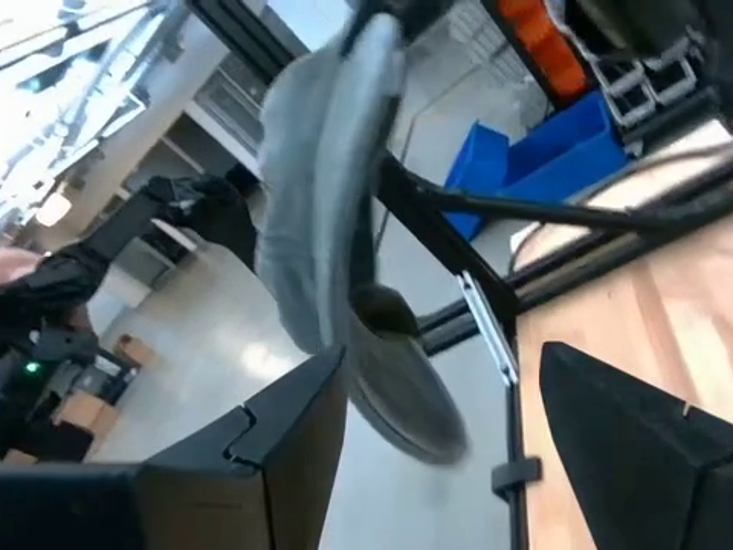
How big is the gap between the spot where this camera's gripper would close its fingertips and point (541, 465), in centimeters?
46.3

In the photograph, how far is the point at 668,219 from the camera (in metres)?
0.550

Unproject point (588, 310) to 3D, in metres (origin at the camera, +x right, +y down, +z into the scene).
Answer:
(0.277, 0.045, 0.594)

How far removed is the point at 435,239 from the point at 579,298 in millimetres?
202

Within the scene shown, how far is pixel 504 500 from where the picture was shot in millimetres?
512

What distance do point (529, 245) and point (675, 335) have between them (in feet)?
0.968

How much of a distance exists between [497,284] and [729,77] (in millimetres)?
340

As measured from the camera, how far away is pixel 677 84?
6.143ft

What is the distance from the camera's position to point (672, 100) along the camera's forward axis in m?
1.892

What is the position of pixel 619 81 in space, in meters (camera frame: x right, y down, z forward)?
(1.047, -0.798, 1.964)

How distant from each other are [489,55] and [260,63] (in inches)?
92.74

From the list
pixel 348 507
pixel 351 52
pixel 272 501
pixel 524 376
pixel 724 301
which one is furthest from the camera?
pixel 348 507

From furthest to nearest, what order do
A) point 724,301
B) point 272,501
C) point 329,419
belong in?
point 724,301 > point 329,419 > point 272,501

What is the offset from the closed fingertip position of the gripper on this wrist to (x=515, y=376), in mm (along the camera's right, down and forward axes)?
(171, 108, 497)

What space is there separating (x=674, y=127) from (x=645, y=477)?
2.311 m

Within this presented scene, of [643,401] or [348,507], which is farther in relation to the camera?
[348,507]

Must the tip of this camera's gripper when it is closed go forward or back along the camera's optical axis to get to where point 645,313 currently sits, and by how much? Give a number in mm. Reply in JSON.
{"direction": "forward", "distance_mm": 420}

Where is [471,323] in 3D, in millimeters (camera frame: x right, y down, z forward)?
(153, 70, 707)

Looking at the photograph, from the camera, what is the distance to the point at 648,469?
0.065 m

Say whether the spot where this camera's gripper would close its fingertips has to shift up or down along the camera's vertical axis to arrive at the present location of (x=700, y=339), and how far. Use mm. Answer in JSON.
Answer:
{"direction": "down", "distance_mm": 45}

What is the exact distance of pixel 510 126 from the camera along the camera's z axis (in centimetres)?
300.2

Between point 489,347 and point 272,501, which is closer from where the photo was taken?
point 272,501

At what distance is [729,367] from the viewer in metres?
0.424

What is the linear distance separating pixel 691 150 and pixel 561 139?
70.81 inches

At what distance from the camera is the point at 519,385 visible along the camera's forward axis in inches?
23.42

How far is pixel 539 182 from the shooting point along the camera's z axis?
2.212m

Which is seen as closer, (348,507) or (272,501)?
(272,501)
